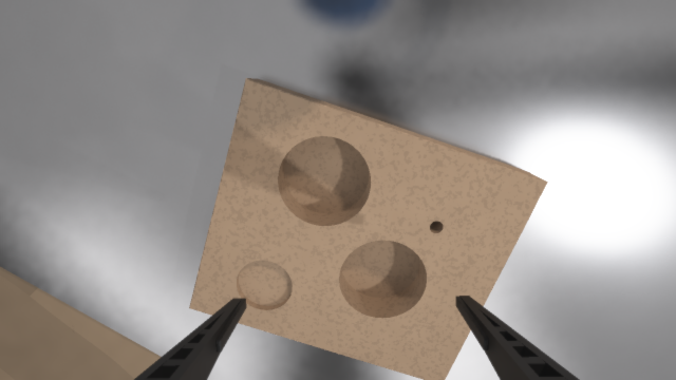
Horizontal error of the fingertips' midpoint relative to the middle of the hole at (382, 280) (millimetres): 26
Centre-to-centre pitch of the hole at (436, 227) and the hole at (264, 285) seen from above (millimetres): 96
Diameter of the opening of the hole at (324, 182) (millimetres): 46
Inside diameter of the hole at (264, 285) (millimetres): 30
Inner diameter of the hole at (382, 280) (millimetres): 46
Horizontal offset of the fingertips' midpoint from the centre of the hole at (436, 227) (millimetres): 44
